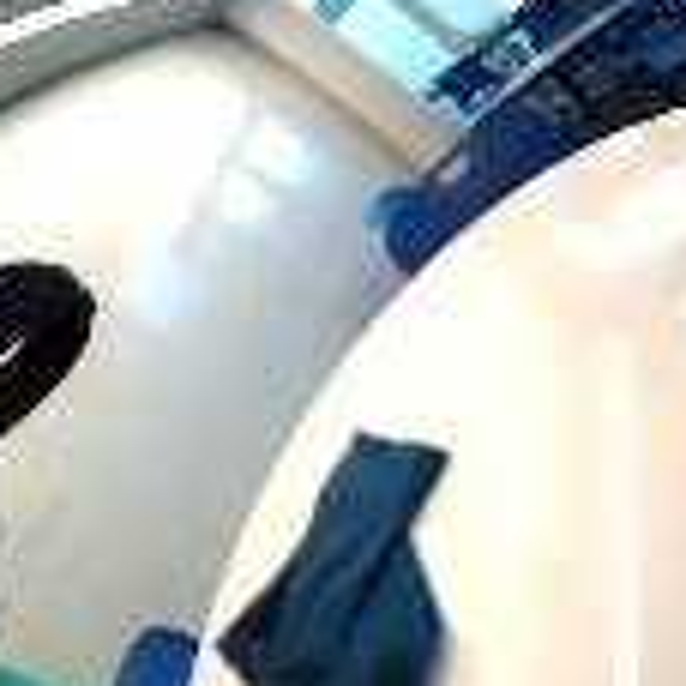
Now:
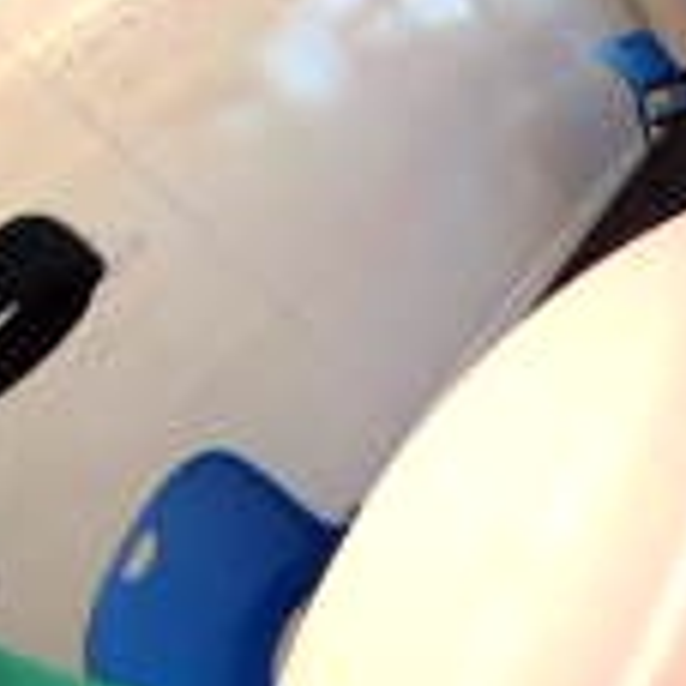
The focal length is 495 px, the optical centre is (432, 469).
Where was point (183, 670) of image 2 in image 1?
out of view
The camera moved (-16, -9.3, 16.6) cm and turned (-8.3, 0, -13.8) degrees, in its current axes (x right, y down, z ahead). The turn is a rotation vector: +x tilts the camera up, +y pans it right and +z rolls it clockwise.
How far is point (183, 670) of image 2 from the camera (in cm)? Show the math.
Same point in image 1: out of view, so can't triangulate
Estimated depth ~ 61.6 cm
